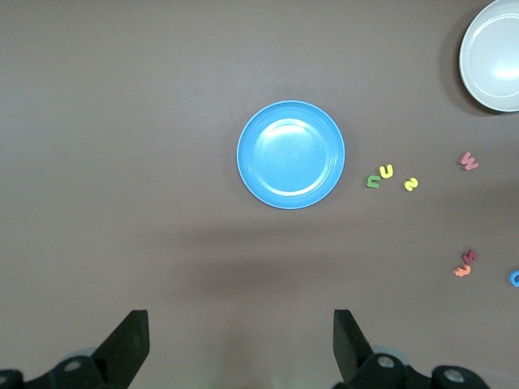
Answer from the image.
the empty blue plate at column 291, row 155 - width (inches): 7.8
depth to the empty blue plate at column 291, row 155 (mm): 591
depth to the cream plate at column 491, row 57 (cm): 56.7
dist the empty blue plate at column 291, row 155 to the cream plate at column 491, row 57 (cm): 40.2
